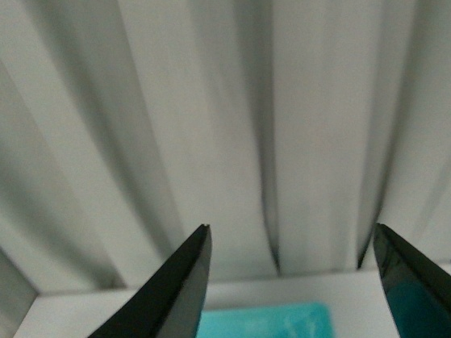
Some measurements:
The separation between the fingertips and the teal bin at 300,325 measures 0.312 meters.
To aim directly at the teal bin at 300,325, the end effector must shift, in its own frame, down.
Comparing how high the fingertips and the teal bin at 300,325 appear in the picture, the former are higher.
